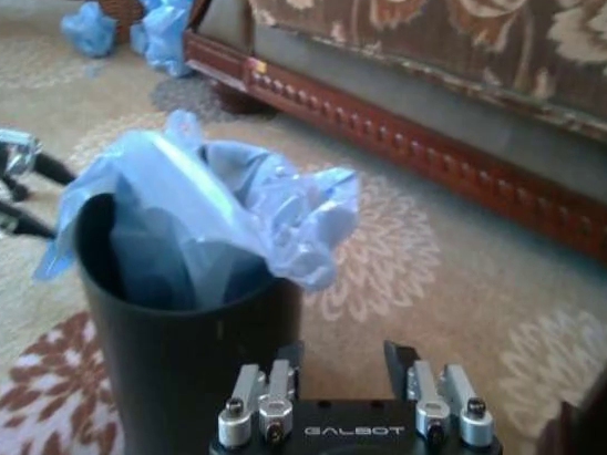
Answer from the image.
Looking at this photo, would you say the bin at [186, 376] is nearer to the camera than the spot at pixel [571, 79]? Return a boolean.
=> True
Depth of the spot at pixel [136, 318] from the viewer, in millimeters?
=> ~280 millimeters.
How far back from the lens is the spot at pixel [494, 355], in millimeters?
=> ~614 millimeters.
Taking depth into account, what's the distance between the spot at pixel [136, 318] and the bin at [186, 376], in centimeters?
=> ~5.7 centimeters.
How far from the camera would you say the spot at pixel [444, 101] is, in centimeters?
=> ~76.1 centimeters.
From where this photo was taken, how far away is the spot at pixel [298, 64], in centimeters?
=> ~94.3 centimeters.
